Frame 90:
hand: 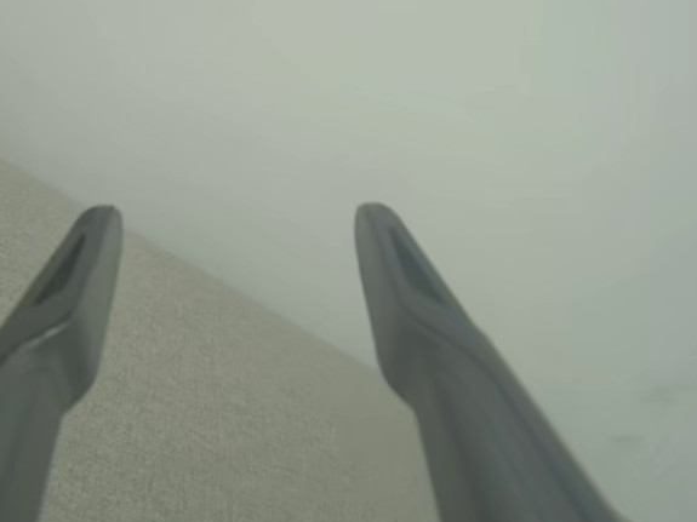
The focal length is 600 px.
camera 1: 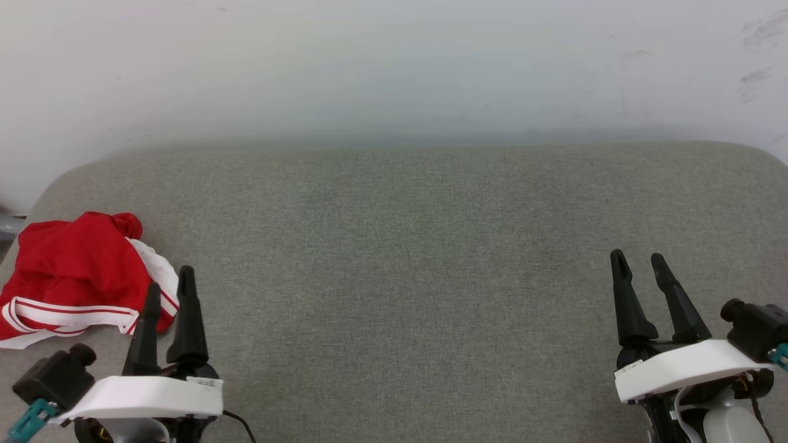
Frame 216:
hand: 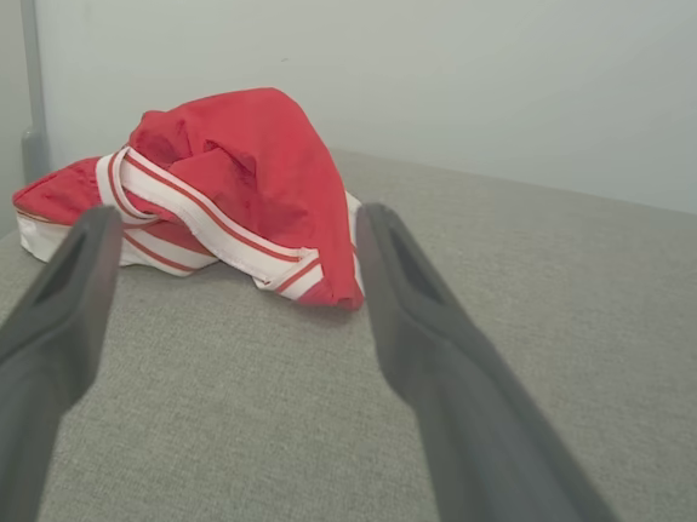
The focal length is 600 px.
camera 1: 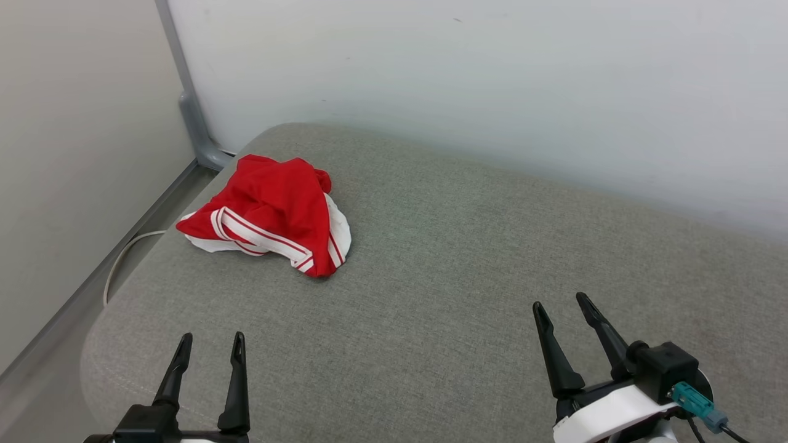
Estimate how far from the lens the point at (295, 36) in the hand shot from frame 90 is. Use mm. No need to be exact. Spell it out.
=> Five hundred sixty-eight millimetres
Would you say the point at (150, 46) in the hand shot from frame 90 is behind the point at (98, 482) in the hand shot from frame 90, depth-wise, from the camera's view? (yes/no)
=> Yes
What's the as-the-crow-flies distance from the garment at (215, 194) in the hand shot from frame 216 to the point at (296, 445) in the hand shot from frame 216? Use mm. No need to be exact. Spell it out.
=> One hundred forty-four millimetres
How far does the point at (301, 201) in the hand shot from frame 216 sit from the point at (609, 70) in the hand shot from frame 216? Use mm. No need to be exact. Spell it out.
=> Four hundred sixty-six millimetres
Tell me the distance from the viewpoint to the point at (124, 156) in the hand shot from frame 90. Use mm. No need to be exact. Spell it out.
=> Five hundred ninety-six millimetres
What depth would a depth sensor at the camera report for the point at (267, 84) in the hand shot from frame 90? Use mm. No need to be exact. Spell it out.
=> Five hundred eighty-five millimetres
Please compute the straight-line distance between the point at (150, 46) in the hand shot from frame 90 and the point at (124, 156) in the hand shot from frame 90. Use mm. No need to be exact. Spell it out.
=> One hundred twenty millimetres
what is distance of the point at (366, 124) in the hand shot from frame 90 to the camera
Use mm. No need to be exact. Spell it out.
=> Six hundred twenty-six millimetres
